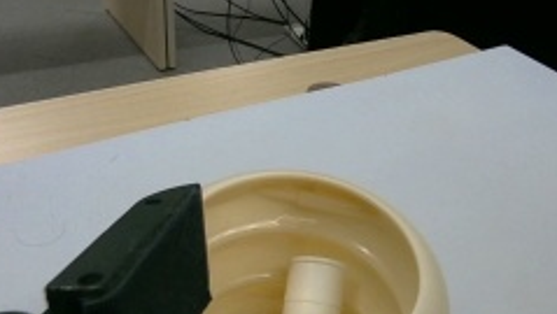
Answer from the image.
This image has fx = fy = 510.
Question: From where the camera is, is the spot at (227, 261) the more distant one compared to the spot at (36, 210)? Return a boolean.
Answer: False

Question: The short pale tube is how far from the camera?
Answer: Roughly 0.195 metres.

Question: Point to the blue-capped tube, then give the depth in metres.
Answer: I don't see a blue-capped tube.

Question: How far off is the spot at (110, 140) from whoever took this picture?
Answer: Roughly 0.364 metres.

